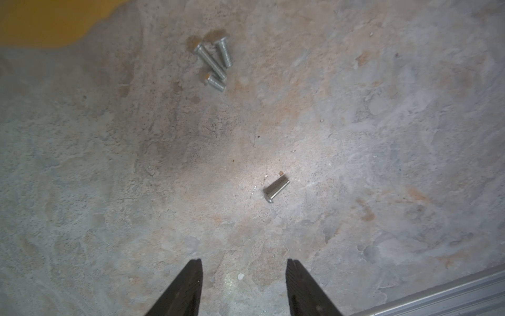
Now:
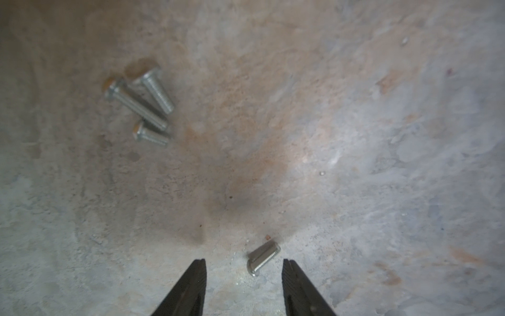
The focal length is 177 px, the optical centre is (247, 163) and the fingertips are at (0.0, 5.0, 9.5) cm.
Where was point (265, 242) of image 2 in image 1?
[279, 177]
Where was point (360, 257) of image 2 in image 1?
[346, 193]
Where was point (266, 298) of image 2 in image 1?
[274, 233]
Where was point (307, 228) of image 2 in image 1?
[309, 166]
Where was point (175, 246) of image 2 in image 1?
[211, 179]
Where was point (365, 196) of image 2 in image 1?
[349, 140]
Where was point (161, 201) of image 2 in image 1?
[208, 137]
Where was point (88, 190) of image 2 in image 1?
[155, 126]
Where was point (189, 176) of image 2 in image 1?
[232, 118]
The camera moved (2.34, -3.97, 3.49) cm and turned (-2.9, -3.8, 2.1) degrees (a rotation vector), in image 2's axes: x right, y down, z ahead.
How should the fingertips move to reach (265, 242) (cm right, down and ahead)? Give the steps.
In image 1: (279, 177)
Lens distortion: small
Corrected for the turn = (279, 177) rotated by (2.9, 3.8, -2.1) degrees = (292, 167)
Disparity in y = 167 - 242 = -75 px
Pixels from centre = 167 - 163 = 4 px
Depth = (focal length * move down - pixels from centre * move ahead) / disparity = (177 * (-3.97) - 4 * 3.49) / (-75) = (-702.69 - 13.96) / (-75) = -716.65 / (-75) = 9.6 cm
Right of the camera: about 1.0 cm
Down from the camera: about 4.0 cm
From the fingertips = (right, down, depth) - fingertips = (1.0, 4.0, 9.6) - (0.0, 5.0, 9.5) = (1.0, -1.0, 0.1) cm
Is that point where the fingertips would close? yes
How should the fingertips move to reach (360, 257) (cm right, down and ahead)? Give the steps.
In image 1: (346, 193)
Lens distortion: small
Corrected for the turn = (346, 193) rotated by (2.9, 3.8, -2.1) degrees = (362, 181)
Disparity in y = 181 - 257 = -76 px
Pixels from centre = 181 - 163 = 18 px
Depth = (focal length * move down - pixels from centre * move ahead) / disparity = (177 * (-3.97) - 18 * 3.49) / (-76) = (-702.69 - 62.82) / (-76) = -765.51 / (-76) = 10.1 cm
Right of the camera: about 6.5 cm
Down from the camera: about 5.0 cm
From the fingertips = (right, down, depth) - fingertips = (6.5, 5.0, 10.1) - (0.0, 5.0, 9.5) = (6.5, 0.0, 0.6) cm
Is that point where the fingertips would close? no
